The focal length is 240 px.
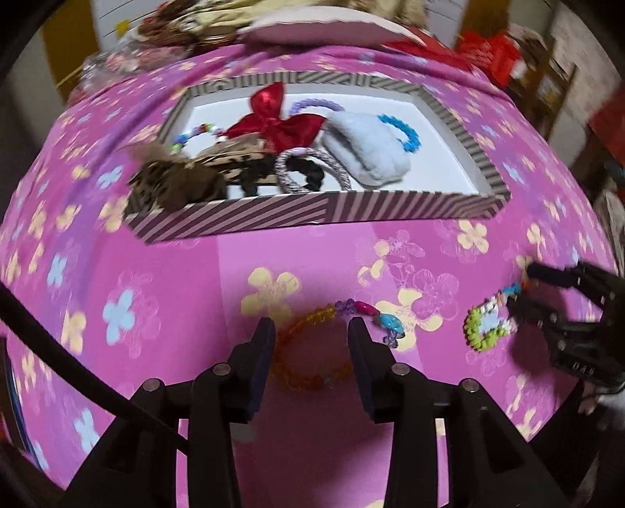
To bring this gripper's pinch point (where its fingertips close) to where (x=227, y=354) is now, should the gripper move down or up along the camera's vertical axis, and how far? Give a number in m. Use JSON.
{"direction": "down", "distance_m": 0.022}

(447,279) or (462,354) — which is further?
(447,279)

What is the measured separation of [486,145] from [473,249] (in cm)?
23.6

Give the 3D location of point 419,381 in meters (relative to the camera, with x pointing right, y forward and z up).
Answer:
(0.035, 0.067, -0.040)

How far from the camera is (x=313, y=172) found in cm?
18.1

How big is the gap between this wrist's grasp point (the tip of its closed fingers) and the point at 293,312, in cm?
2.2

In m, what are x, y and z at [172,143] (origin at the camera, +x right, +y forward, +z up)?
(-0.150, 0.201, 0.126)

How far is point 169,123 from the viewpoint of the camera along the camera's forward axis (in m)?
0.191

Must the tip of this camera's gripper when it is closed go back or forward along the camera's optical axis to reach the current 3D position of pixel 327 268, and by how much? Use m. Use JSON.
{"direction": "forward", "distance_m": 0.033}

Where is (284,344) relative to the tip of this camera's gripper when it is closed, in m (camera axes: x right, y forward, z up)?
(-0.017, 0.008, -0.015)

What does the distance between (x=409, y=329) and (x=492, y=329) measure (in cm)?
7.9

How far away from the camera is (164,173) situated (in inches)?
6.14

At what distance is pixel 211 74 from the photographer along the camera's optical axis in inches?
12.63

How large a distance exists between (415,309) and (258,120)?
22.2 cm

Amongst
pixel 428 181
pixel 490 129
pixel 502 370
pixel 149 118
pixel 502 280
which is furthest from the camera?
pixel 490 129

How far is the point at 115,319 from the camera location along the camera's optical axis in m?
0.133

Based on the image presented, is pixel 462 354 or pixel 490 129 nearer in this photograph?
pixel 462 354

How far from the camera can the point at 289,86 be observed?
257 millimetres

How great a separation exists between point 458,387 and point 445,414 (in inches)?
0.43

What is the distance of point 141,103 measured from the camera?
24.0cm

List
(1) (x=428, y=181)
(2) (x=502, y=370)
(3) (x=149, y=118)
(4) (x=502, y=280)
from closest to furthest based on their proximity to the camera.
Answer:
(2) (x=502, y=370)
(4) (x=502, y=280)
(1) (x=428, y=181)
(3) (x=149, y=118)

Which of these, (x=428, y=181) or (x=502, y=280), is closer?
(x=502, y=280)

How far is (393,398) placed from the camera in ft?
0.221

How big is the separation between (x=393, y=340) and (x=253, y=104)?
0.834ft

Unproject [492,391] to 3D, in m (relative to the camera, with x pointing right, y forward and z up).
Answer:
(0.138, 0.125, -0.100)

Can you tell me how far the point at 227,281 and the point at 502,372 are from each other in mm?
223

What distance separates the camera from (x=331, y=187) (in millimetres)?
193
